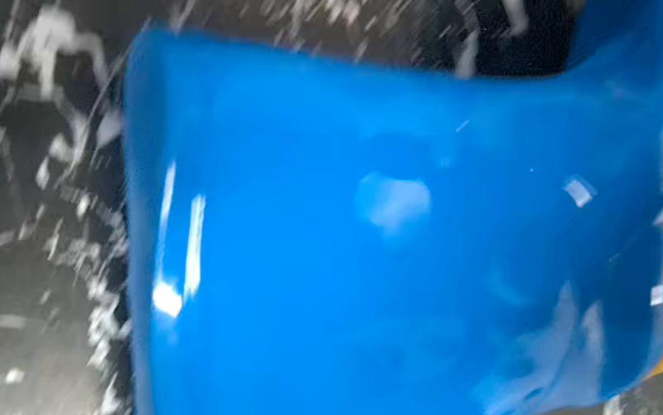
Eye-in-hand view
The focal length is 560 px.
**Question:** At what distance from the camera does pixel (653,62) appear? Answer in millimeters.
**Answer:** Looks like 253 millimeters.

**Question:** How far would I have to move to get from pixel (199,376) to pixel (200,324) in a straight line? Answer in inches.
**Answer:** Straight line: 0.6 inches.

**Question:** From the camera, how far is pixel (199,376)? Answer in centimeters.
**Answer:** I'd say 15.9 centimeters.

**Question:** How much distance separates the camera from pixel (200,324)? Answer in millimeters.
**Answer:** 157 millimeters, roughly.

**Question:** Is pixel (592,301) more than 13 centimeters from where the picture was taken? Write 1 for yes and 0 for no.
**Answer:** 1

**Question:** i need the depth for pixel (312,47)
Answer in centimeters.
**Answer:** 20.9 centimeters or so.

